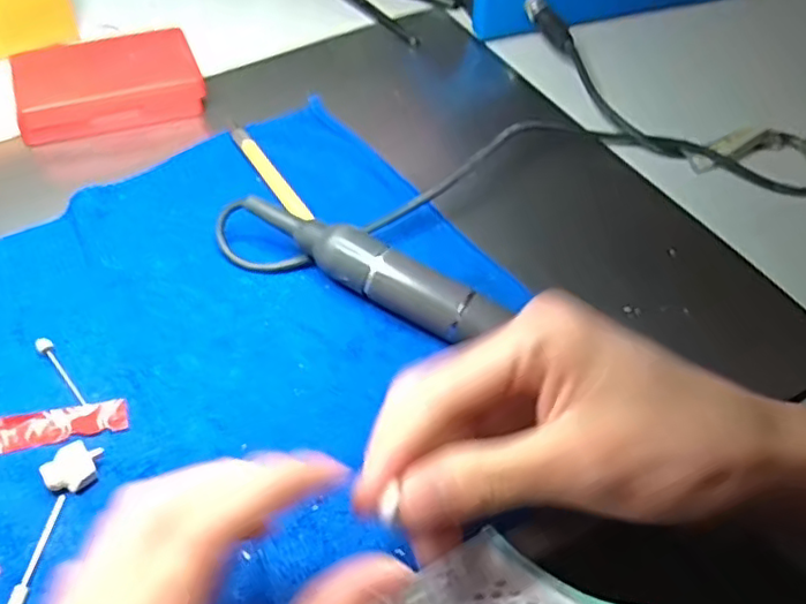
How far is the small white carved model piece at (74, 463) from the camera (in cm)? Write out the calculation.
Opposite edges: (39, 467), (97, 467)
Real size ≈ 2.4 cm
Apparent size = 97 - 39 = 58 px
Focal length ≈ 680 px
Distance from the camera = focal length * real size / apparent size = 680 * 2.4 / 58 = 28.1 cm
